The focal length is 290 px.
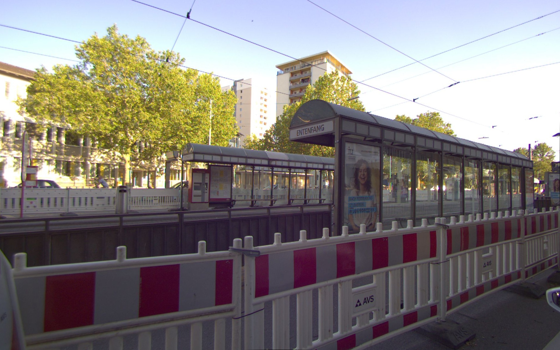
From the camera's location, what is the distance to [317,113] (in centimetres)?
606

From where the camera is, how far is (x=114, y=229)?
8599mm

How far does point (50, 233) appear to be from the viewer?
788 centimetres

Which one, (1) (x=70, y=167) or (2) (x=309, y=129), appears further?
(1) (x=70, y=167)

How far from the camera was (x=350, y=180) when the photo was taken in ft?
19.1

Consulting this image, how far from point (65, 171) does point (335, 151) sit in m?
40.0

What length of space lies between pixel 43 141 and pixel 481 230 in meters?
41.5

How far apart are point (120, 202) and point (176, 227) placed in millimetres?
4133

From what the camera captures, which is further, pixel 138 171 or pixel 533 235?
pixel 138 171

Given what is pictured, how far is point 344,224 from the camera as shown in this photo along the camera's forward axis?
18.5ft

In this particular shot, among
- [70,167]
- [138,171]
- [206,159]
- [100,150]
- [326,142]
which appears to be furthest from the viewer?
[138,171]

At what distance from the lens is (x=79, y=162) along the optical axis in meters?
36.0

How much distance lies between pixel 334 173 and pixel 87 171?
40.2 metres

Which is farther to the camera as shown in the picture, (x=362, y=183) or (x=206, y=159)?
(x=206, y=159)

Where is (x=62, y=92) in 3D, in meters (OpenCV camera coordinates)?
(-19.69, -7.26, 25.72)

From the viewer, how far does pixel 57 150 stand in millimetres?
33778

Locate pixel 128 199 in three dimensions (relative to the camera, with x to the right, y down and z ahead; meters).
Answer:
(-6.79, 0.95, 12.71)

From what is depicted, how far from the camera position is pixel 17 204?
10.5 metres

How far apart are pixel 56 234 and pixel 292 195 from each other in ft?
41.0

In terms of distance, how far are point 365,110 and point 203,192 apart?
9403 millimetres

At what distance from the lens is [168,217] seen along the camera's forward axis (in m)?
11.4

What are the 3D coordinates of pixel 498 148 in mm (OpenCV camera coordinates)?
(8604, -1104, 11416)

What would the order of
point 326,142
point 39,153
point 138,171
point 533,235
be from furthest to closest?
point 138,171, point 39,153, point 326,142, point 533,235
